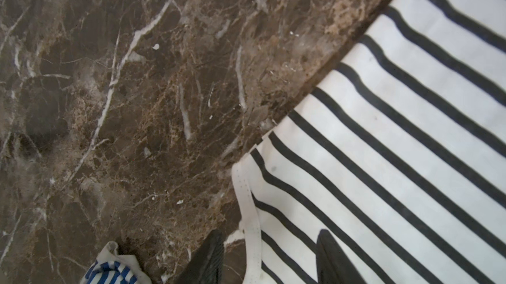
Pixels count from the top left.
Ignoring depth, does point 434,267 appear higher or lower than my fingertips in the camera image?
Lower.
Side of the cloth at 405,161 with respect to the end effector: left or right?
Right.
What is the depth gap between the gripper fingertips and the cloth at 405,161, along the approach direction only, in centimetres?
~3.0 centimetres.
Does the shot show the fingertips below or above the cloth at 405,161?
Below.
